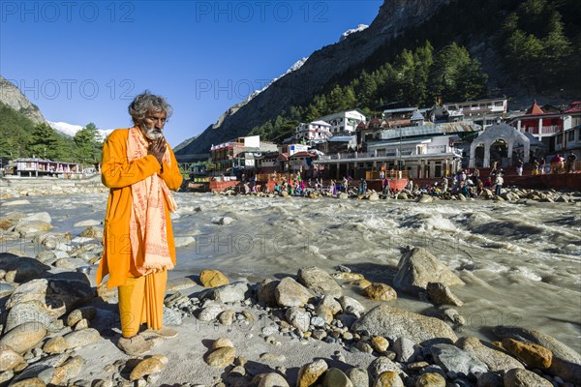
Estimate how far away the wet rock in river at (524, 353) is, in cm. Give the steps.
Endpoints: (502, 345), (553, 358)
Physical size ≈ 41.2 cm
Apparent size = √((553 − 502)² + (358 − 345)²) = 53 px
Focal length ≈ 290 px
Depth = focal length × physical size / apparent size = 290 × 41.2 / 53 = 225.4 cm
